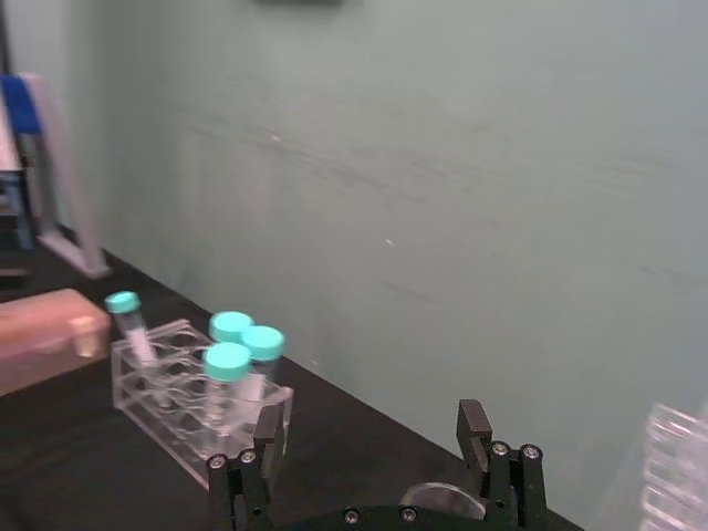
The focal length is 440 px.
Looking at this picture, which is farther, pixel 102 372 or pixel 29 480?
pixel 102 372

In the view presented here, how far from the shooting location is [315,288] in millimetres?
990

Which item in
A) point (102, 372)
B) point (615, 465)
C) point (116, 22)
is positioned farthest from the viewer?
point (116, 22)

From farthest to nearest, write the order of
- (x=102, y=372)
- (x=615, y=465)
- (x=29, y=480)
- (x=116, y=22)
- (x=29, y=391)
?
(x=116, y=22) → (x=615, y=465) → (x=102, y=372) → (x=29, y=391) → (x=29, y=480)

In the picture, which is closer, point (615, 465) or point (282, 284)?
point (615, 465)

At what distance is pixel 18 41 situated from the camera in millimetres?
1480

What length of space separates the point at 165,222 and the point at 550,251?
3.414ft

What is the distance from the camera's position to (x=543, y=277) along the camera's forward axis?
2.296 feet

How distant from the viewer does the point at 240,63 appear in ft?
3.115

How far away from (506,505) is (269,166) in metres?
0.935

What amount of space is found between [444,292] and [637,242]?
1.042 ft

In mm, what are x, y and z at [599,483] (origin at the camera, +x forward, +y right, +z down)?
(742, 424, 374)

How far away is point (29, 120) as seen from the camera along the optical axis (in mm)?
557

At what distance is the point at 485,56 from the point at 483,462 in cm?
67.7

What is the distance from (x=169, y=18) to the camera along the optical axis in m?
1.038

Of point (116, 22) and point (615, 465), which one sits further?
point (116, 22)

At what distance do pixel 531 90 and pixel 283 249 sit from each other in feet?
1.996

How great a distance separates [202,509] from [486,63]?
683mm

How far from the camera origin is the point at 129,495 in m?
0.344

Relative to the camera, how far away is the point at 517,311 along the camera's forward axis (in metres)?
0.740

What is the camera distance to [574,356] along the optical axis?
704 millimetres

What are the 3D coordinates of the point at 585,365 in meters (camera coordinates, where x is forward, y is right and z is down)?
(0.698, 0.376, 0.159)

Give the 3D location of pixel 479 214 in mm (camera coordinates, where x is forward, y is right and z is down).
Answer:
(733, 214, -89)
